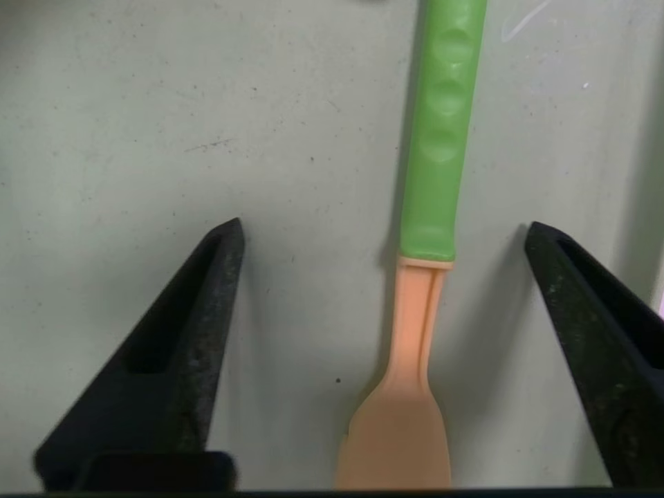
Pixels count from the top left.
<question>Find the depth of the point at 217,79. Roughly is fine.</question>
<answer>The depth is 12cm.</answer>
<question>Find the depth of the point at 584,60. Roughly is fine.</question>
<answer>The depth is 11cm.</answer>
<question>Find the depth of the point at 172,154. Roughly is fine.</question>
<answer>The depth is 13cm.</answer>
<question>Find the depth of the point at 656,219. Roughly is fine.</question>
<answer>The depth is 12cm.</answer>
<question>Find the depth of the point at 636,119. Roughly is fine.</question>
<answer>The depth is 11cm.</answer>
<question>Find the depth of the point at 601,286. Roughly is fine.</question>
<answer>The depth is 9cm.</answer>
